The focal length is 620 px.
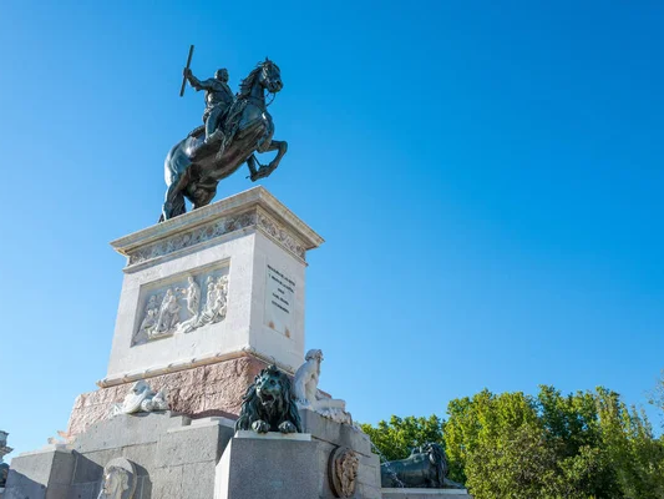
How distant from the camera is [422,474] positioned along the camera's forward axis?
28.7ft

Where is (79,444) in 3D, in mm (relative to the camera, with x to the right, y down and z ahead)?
(-3315, 2554, 8048)

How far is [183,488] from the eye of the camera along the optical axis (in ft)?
21.8

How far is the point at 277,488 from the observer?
18.9 feet

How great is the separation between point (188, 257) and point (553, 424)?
3080 cm

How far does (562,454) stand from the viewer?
105 feet

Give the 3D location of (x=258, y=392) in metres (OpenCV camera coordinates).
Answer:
(-0.76, 1.46, 6.33)

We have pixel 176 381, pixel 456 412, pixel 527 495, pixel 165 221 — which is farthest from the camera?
pixel 456 412

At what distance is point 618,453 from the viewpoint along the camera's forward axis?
2921cm

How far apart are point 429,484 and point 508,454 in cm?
2417

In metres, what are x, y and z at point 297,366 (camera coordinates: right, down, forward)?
(-0.51, 1.70, 9.00)

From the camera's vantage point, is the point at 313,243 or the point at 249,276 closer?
the point at 249,276

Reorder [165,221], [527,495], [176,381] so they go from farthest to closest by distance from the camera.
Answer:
[527,495] → [165,221] → [176,381]

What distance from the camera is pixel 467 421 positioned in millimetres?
36107

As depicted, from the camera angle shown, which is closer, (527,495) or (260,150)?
(260,150)

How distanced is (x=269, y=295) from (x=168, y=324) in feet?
5.35

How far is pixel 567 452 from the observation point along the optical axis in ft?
107

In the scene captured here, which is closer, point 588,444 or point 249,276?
point 249,276

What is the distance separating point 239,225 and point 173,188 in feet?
7.60

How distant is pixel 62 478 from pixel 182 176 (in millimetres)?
5406

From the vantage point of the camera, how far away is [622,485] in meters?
28.3

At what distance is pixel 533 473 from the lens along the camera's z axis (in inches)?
1185

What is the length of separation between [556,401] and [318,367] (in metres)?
31.8
